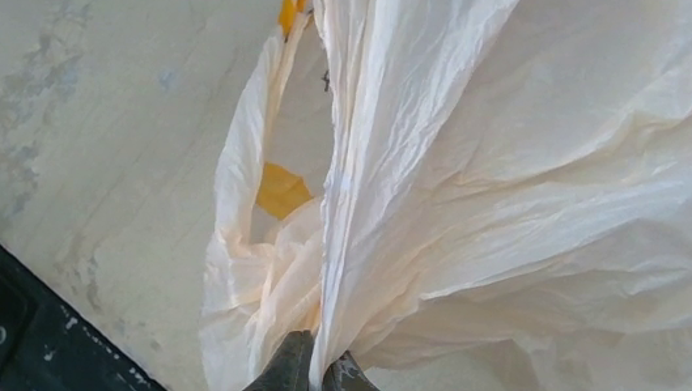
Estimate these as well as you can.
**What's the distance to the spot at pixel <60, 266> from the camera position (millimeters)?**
Approximately 416 millimeters.

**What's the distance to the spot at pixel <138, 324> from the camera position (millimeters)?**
Approximately 370 millimeters.

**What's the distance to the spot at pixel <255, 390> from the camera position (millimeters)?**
Approximately 95 millimeters.

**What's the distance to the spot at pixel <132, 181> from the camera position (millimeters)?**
Approximately 402 millimeters.

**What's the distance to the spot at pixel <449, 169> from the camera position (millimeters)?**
Approximately 161 millimeters.

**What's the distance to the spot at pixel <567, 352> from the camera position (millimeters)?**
Approximately 254 millimeters.

